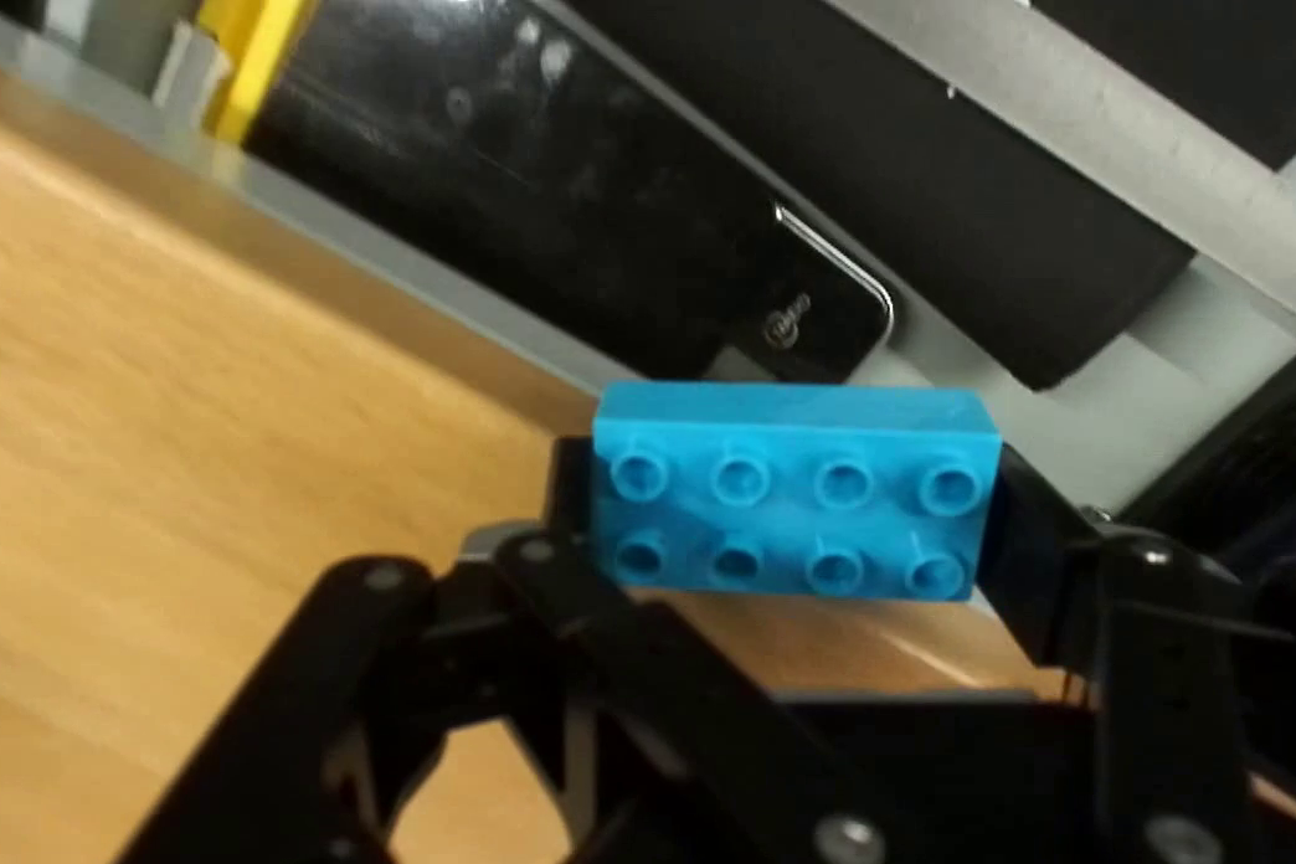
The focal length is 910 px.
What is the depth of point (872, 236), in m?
0.318
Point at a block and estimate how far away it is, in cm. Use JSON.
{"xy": [797, 529], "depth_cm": 15.4}
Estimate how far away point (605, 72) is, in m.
0.308
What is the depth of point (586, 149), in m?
0.314
